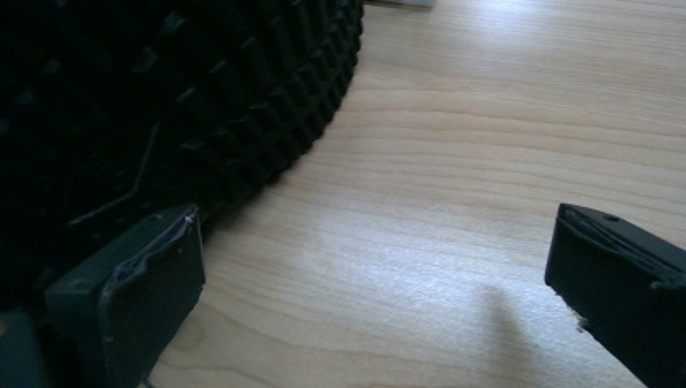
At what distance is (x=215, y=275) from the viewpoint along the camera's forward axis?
13.0 centimetres

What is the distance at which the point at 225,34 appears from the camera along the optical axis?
102 mm

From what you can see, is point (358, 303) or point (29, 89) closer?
point (29, 89)

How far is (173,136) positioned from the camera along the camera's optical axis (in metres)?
0.100

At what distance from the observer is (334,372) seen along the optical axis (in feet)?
0.358

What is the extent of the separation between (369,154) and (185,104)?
76 millimetres

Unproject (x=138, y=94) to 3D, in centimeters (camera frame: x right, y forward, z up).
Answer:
(-5.2, 8.8, 2.5)

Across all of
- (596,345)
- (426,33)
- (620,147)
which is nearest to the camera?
(596,345)

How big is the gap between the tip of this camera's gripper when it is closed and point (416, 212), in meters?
0.029

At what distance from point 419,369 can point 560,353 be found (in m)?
0.042

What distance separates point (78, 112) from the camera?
78mm

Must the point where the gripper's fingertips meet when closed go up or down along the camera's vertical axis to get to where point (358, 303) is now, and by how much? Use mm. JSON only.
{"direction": "down", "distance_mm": 28}

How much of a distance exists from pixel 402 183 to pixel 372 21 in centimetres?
10.8

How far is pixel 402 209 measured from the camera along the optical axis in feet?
0.443

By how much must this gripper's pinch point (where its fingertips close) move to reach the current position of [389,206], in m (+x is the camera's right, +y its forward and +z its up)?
(0.009, 0.024, 0.004)

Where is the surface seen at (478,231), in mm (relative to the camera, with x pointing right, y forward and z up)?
(49, 127, -13)

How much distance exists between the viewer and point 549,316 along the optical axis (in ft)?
0.362

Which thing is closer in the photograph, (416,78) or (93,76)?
(93,76)

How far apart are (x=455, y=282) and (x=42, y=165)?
0.118 m

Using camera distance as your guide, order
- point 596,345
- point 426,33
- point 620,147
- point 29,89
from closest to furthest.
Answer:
point 29,89
point 596,345
point 620,147
point 426,33

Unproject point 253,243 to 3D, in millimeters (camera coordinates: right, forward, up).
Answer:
(-34, 135, -19)

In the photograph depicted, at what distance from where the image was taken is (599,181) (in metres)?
0.131

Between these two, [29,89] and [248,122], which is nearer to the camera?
[29,89]

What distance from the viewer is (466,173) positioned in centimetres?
14.0

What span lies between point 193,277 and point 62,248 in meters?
0.028

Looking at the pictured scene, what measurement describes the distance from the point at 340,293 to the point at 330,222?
0.028 metres

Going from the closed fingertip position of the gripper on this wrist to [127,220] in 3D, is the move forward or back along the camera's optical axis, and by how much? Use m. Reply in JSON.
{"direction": "back", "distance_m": 0.027}
